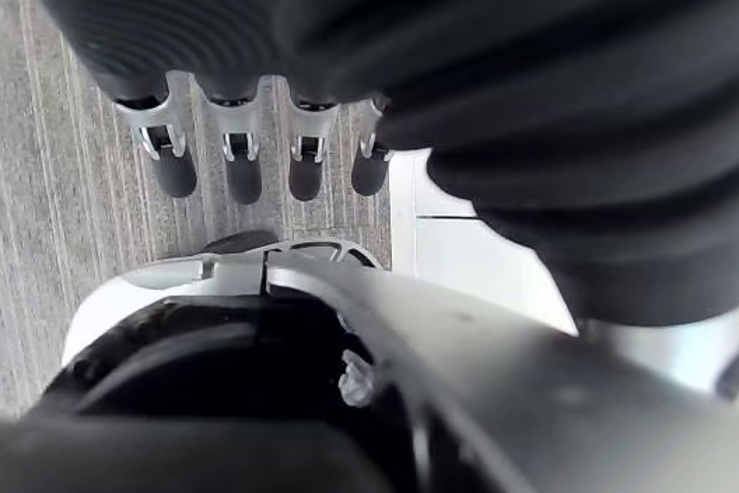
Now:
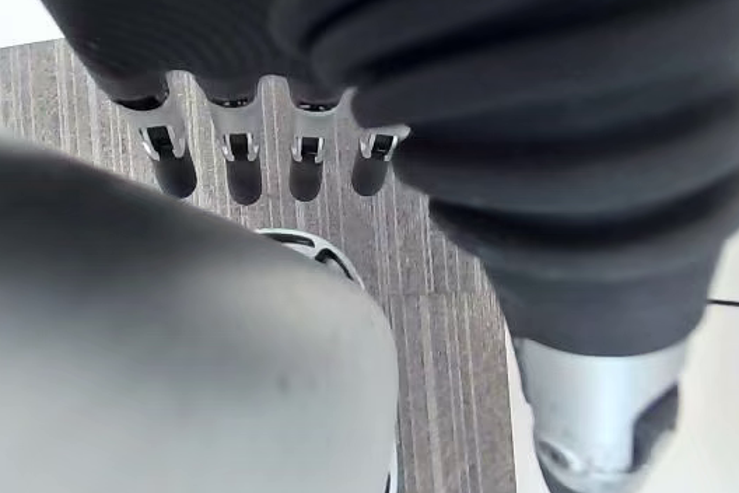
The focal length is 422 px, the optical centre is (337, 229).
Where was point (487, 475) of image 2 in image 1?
hidden
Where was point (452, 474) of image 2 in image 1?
hidden
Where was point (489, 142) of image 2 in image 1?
on the gripper
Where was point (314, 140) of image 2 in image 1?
on the gripper
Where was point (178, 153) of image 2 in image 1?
on the gripper
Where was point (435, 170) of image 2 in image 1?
on the gripper
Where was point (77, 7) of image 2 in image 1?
on the gripper
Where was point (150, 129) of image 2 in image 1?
on the gripper
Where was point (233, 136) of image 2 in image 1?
on the gripper
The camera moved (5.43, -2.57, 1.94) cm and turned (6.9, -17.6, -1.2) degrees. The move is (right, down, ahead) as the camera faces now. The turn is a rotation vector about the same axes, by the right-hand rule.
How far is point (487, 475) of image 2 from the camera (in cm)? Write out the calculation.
Same point in image 1: hidden, so can't triangulate
Estimated depth ≈ 58.9 cm
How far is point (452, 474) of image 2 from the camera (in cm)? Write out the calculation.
Same point in image 1: hidden, so can't triangulate
Estimated depth ≈ 59.3 cm
